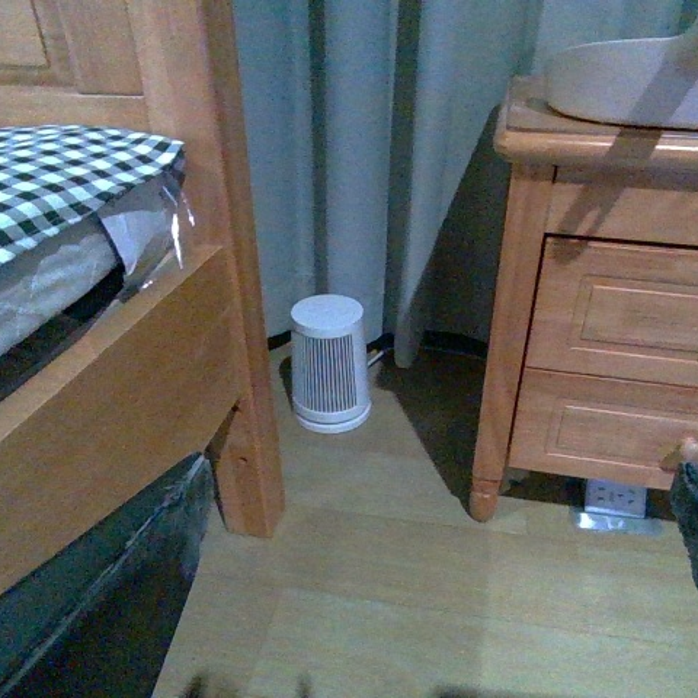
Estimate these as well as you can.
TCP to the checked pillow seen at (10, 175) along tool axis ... 26.3 centimeters
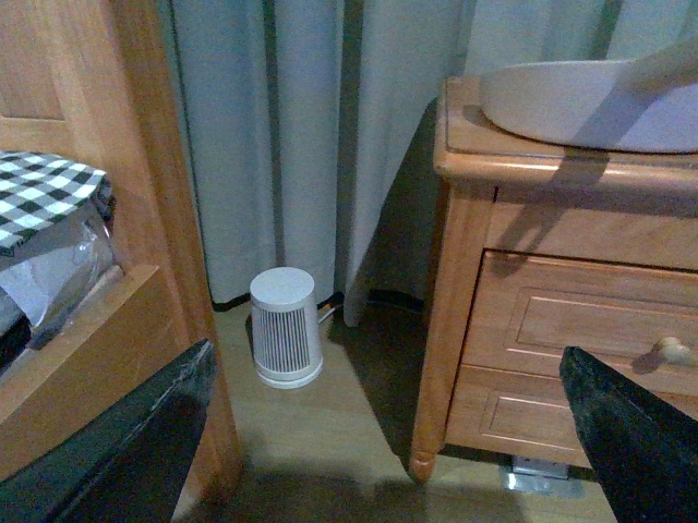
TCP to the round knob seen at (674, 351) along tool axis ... 23.9 centimeters
